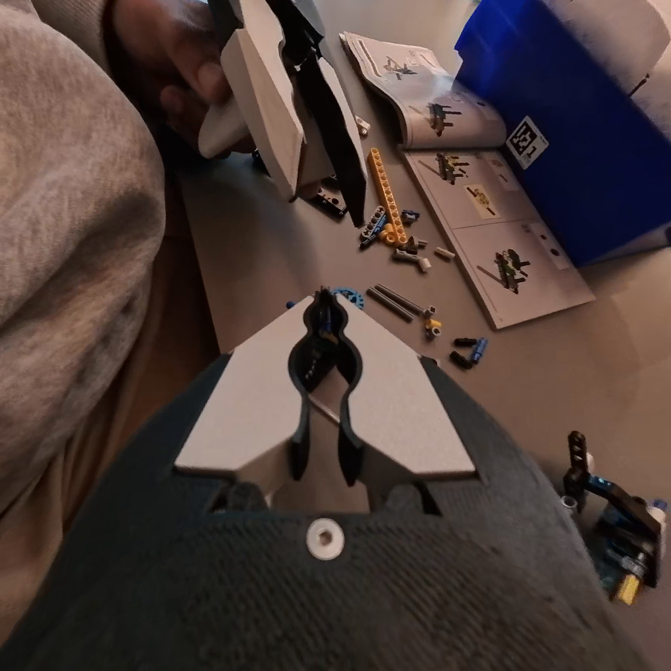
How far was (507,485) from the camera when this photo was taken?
0.208 ft

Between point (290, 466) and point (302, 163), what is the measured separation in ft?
0.370

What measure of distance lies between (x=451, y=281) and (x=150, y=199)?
8.52 inches

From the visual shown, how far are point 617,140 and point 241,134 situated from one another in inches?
11.54

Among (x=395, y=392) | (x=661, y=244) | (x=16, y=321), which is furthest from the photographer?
(x=661, y=244)

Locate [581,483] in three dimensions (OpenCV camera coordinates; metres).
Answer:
(0.151, 0.090, 0.200)

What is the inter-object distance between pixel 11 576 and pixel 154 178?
206 millimetres

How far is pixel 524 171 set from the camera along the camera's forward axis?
0.322m

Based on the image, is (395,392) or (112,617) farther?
(395,392)

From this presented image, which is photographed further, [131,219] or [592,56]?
[592,56]

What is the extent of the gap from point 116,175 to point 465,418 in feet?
0.586

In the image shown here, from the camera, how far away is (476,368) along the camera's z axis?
231 millimetres

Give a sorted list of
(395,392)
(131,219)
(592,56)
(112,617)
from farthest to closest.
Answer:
(592,56), (131,219), (395,392), (112,617)

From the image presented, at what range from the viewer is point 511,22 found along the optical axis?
0.950 feet

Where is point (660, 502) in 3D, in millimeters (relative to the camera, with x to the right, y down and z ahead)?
(192, 98, 194)

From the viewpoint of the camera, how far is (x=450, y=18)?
0.444m

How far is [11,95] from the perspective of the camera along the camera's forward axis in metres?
0.129

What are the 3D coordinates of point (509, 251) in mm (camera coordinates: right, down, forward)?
(157, -76, 284)

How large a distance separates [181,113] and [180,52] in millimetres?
35

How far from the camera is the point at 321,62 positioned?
170 mm

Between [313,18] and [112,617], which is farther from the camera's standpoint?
[313,18]

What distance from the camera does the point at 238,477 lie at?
64 millimetres

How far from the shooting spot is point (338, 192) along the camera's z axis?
255 millimetres
